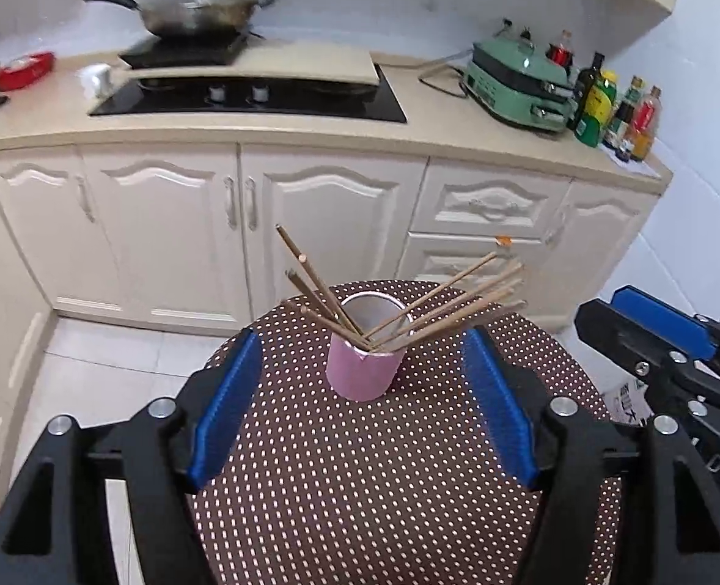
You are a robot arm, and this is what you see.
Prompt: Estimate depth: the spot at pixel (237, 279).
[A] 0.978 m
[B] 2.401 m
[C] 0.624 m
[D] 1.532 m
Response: [A]

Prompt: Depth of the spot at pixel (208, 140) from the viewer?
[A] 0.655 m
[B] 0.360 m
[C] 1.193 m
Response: [A]

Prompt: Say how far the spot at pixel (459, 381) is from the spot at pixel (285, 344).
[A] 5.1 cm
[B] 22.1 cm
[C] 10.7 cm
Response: [B]

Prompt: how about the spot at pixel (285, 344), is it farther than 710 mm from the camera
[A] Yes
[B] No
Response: [B]

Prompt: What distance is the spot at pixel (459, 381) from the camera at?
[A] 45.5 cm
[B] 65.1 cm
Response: [A]

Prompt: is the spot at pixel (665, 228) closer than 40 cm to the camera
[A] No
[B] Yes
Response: [A]

